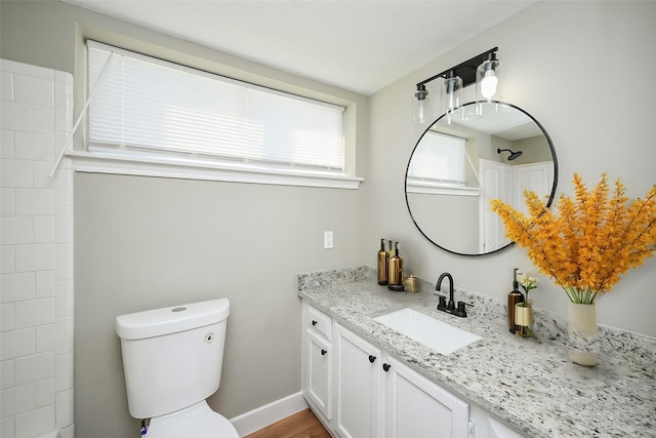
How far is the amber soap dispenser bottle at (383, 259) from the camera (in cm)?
191.4
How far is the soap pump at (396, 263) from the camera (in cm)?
182.6
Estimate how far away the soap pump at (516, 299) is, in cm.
121.8
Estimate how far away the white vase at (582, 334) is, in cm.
97.1
